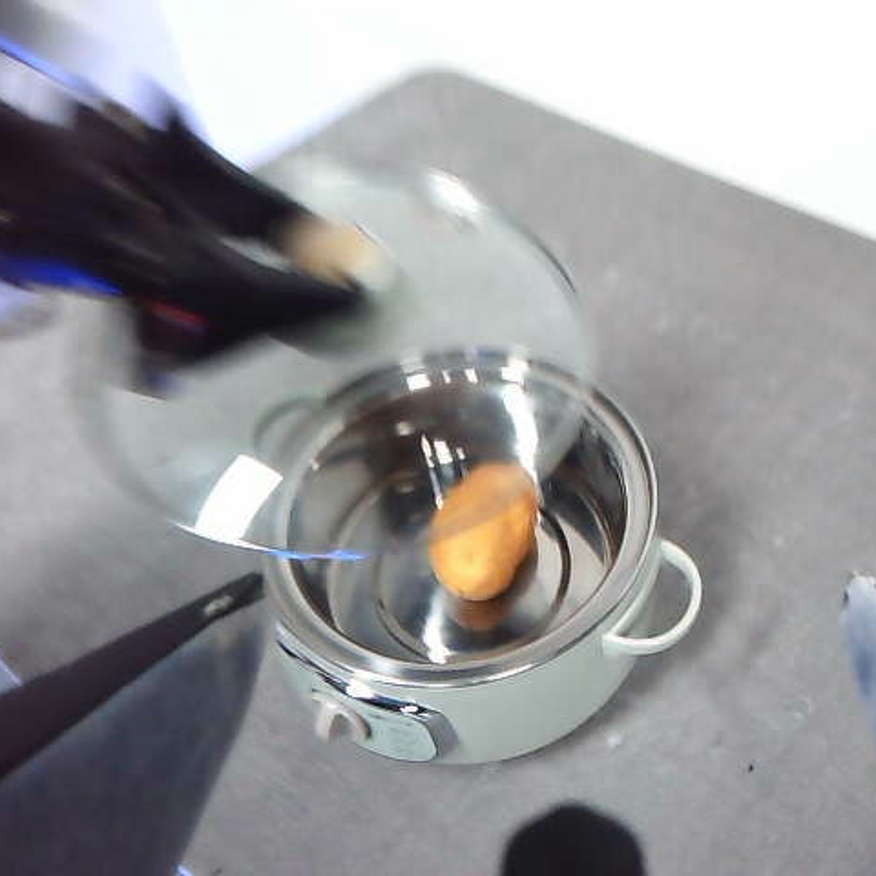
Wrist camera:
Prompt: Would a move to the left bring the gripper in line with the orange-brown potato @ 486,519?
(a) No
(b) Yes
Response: b

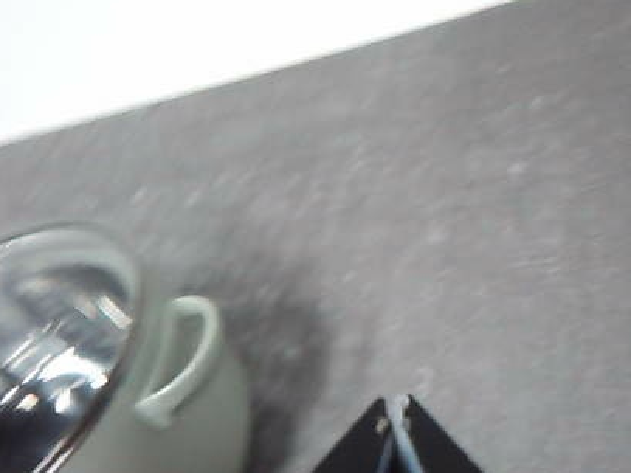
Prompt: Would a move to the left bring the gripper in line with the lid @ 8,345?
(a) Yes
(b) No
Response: a

